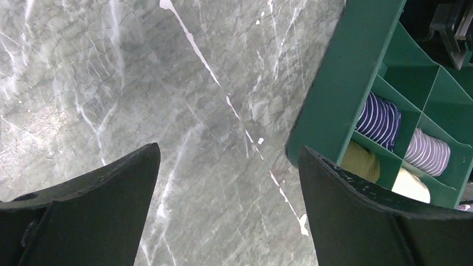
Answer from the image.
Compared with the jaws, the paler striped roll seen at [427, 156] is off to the right.
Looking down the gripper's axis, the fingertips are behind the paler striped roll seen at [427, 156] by 9.5 cm.
